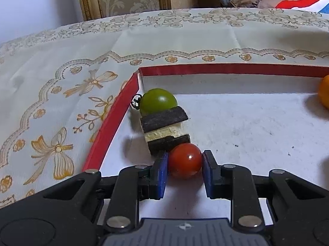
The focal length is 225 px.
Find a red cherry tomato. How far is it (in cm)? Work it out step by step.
Pixel: (185, 160)
Edge pixels: (185, 142), (185, 179)
Size in the image = 179 − 142 = 37 px
Physical size ≈ 2.5 cm
Depth = focal length × physical size / size in the image = 225 × 2.5 / 37 = 15.2 cm
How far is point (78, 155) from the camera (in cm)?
18.6
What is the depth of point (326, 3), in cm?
120.6
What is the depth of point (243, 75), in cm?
23.0
